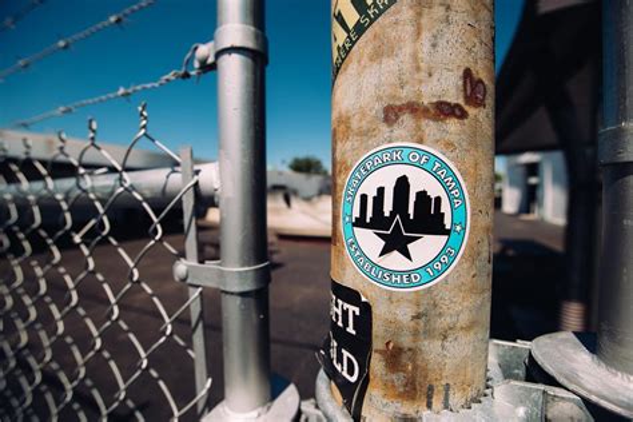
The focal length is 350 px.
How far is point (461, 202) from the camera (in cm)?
35.5
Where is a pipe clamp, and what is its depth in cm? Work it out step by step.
Pixel: (222, 275)
Edges: (174, 271), (269, 279)
Apparent size = sqrt((269 - 174)^2 + (279 - 271)^2) = 95 px
Actual size: about 11.5 cm
Distance = focal length * actual size / apparent size = 350 * 11.5 / 95 = 42.4 cm
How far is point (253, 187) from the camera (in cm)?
41.4
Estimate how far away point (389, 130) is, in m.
0.359
